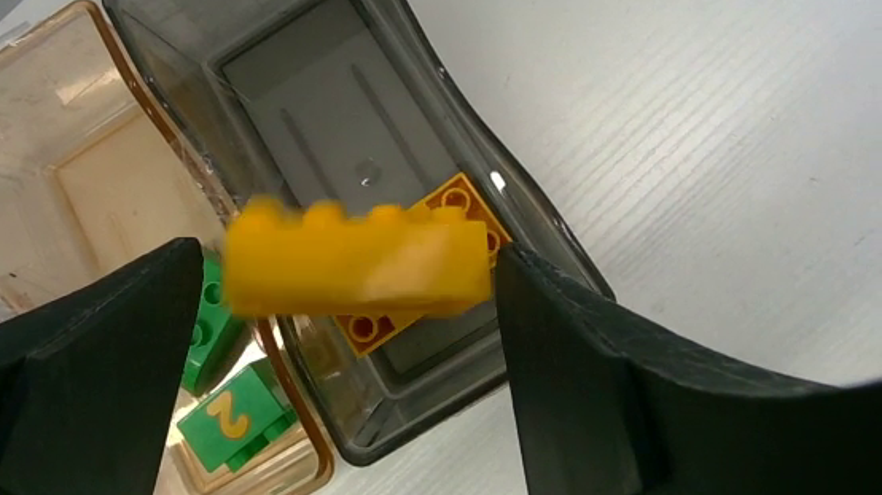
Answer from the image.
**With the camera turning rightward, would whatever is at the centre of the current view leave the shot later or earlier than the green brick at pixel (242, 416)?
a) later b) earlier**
a)

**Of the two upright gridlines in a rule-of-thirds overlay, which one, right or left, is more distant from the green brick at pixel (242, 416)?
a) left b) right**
b)

